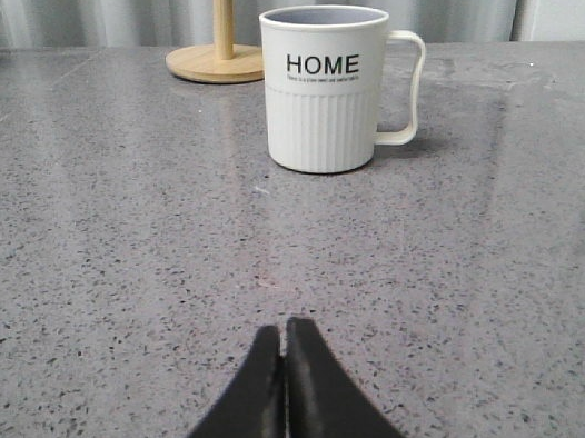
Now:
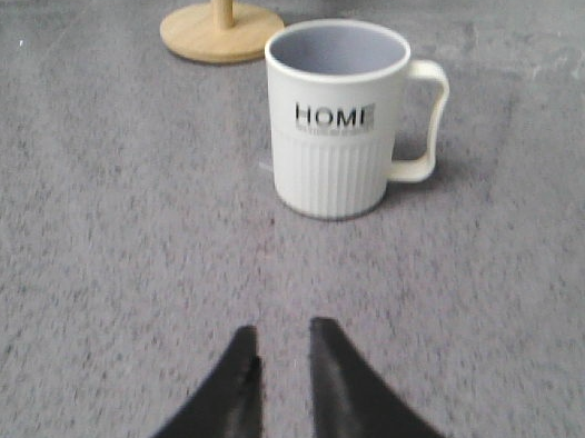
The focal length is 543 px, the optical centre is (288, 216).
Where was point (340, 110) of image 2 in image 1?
[327, 58]
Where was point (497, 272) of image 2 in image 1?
[480, 206]
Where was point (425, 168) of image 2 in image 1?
[408, 133]
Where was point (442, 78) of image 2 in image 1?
[418, 41]
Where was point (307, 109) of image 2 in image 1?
[297, 59]
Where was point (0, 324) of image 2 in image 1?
[2, 241]
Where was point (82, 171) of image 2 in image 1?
[88, 148]
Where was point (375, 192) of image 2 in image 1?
[362, 149]
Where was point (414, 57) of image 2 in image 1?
[398, 78]
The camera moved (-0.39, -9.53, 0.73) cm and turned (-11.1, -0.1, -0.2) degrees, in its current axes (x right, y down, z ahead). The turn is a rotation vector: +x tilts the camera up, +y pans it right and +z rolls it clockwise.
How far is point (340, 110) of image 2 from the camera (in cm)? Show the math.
Same point in image 1: (327, 58)
Lens distortion: small
Corrected for the turn = (327, 58) rotated by (11.1, 0.1, 0.2) degrees = (332, -64)
Parallax in y = -64 - 110 = -174 px
Pixels from centre = -64 - 216 = -280 px
Depth = (focal length · move down - pixels from centre · move ahead) / parallax = (543 · (-9.53) - (-280) · 0.73) / (-174) = (-5174.79 - (-204.4)) / (-174) = -4970.39 / (-174) = 28.6 cm
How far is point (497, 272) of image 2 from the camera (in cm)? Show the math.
Same point in image 1: (480, 206)
Lens distortion: small
Corrected for the turn = (480, 206) rotated by (11.1, 0.1, 0.2) degrees = (486, 100)
Parallax in y = 100 - 272 = -172 px
Pixels from centre = 100 - 216 = -116 px
Depth = (focal length · move down - pixels from centre · move ahead) / parallax = (543 · (-9.53) - (-116) · 0.73) / (-172) = (-5174.79 - (-84.68)) / (-172) = -5090.11 / (-172) = 29.6 cm
